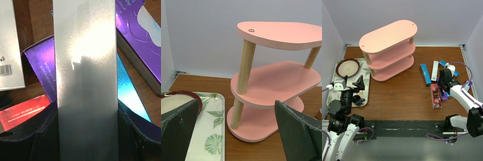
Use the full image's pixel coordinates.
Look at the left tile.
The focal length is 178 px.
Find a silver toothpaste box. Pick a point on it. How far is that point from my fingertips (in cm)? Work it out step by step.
Where the fingertips would meet: pixel (88, 101), depth ≈ 14.9 cm
Silver toothpaste box: pixel (86, 59), depth ≈ 11.6 cm
Forward = object depth - fingertip depth = 11.6 - 14.9 = -3.3 cm
Right of the fingertips ≈ -0.1 cm
Down from the fingertips ≈ -3.2 cm
Distance = sqrt(forward^2 + right^2 + down^2) = sqrt((-3.3)^2 + (-0.1)^2 + (-3.2)^2) = 4.6 cm
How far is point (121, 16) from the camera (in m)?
0.173
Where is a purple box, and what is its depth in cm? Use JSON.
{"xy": [154, 55], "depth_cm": 17.9}
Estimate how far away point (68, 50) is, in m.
0.115
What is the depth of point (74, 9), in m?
0.115
